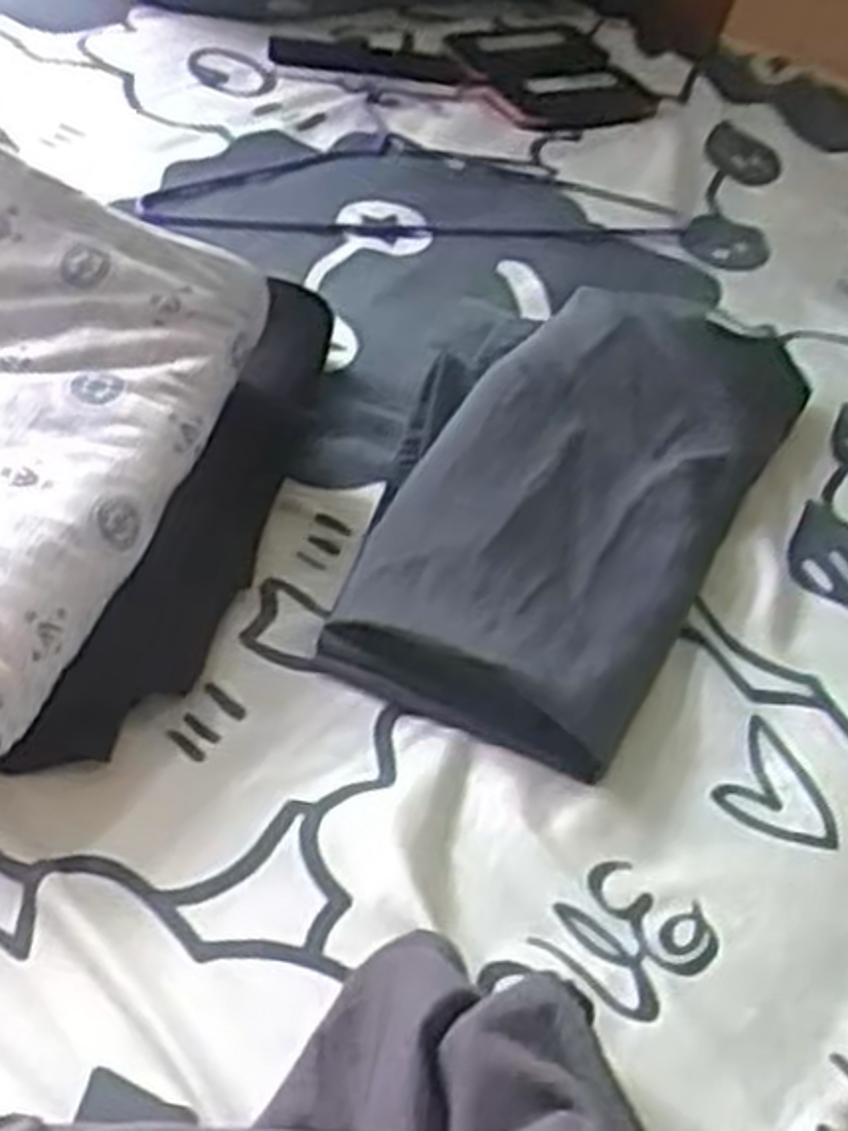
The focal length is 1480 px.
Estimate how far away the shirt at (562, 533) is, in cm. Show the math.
Edge pixels: (666, 296), (452, 728)
Actual size ≈ 24.1 cm
Apparent size = √((666 - 452)² + (728 - 296)²) = 482 px
Depth = focal length · actual size / apparent size = 1480 · 24.1 / 482 = 74.0 cm
